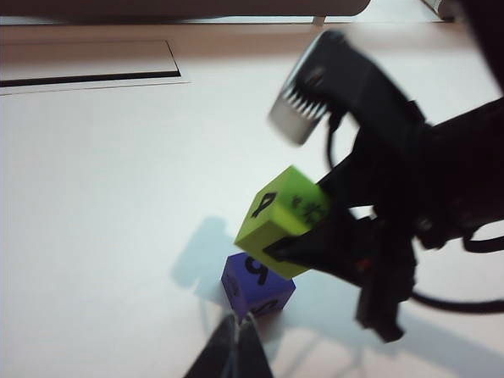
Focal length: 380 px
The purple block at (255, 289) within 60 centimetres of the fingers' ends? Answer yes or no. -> yes
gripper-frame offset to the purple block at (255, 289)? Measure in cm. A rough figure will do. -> left 1 centimetre, down 18 centimetres and forward 19 centimetres
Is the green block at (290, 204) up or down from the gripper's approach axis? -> down
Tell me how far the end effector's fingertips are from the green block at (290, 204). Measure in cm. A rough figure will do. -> approximately 17 centimetres
